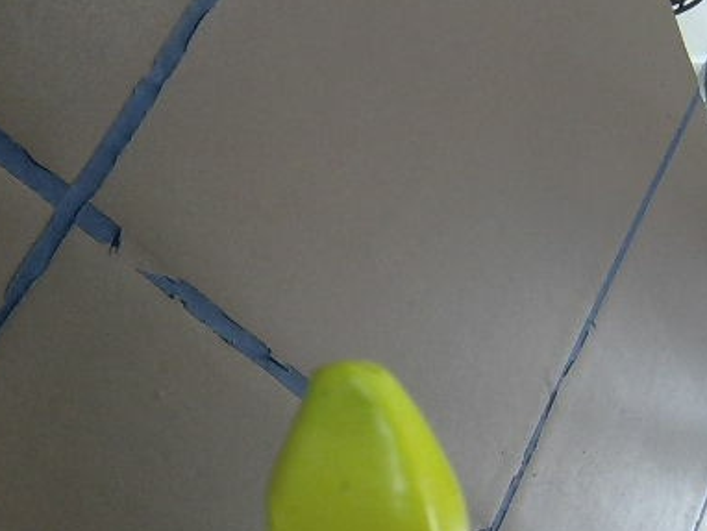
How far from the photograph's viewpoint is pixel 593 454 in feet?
2.23

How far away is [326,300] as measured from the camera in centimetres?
42.6

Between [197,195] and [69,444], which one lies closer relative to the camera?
[69,444]

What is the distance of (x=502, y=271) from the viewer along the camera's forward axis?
21.28 inches

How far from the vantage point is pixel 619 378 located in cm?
69.6

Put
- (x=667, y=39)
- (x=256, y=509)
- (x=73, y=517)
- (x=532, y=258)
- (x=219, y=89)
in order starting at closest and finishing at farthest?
(x=73, y=517)
(x=219, y=89)
(x=256, y=509)
(x=532, y=258)
(x=667, y=39)

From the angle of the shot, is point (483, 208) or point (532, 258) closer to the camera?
point (483, 208)

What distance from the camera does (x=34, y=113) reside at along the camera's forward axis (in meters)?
0.30

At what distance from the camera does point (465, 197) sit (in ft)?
1.63

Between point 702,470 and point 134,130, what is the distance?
0.76 meters

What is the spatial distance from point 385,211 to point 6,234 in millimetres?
204

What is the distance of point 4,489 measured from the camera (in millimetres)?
312

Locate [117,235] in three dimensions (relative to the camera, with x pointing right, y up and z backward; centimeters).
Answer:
(-9.1, 1.1, -33.2)

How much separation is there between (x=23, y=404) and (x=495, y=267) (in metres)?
0.31

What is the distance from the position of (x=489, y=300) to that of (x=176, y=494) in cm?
24.3

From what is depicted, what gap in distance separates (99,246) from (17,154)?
47mm

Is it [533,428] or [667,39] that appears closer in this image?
[533,428]

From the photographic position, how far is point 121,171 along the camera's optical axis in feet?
1.08

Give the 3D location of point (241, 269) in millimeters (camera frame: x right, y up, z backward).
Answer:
(-50, -2, -382)

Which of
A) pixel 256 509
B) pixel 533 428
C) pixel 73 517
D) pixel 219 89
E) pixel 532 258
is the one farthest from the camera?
pixel 533 428

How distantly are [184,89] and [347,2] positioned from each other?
101 millimetres

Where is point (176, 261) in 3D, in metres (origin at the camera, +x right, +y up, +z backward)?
(-0.073, 0.001, -0.355)

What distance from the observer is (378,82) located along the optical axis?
429 millimetres
